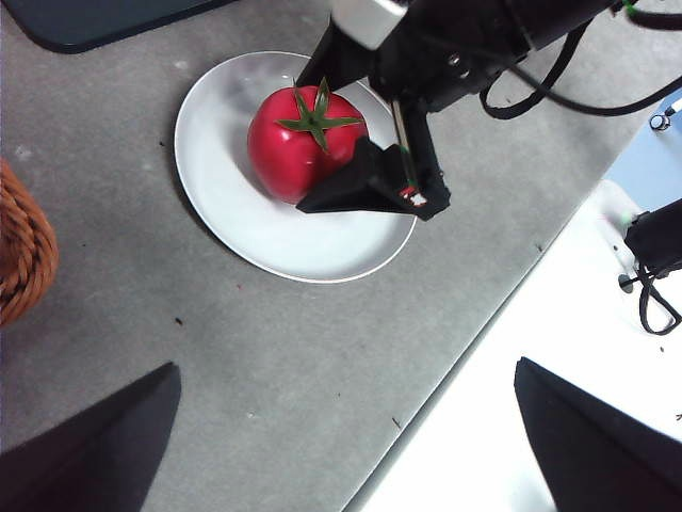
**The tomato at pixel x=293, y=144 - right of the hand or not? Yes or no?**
No

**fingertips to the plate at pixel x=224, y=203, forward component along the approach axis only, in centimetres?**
21.4 cm

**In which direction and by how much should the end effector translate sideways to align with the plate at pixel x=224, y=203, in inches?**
3.4 in left

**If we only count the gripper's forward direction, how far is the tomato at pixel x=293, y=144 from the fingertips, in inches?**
7.9 in

